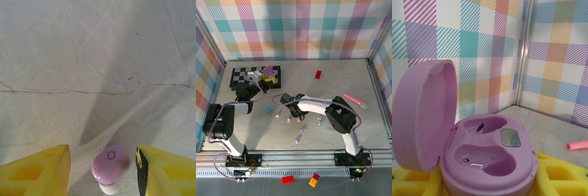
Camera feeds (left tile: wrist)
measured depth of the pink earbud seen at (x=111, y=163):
3.5 inches.
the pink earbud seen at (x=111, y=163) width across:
0.6 inches.
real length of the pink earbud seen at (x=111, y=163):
1.0 inches.
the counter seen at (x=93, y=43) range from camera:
3.6 inches.
